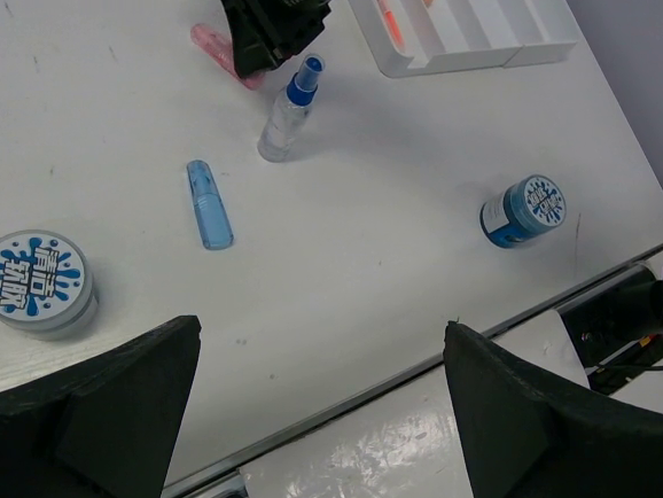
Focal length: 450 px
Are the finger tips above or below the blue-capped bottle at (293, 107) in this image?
below
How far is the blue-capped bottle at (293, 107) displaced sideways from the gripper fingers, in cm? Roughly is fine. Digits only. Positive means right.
-3
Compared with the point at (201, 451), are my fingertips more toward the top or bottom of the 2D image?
top
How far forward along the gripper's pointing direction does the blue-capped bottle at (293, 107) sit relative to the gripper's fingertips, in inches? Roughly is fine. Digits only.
10
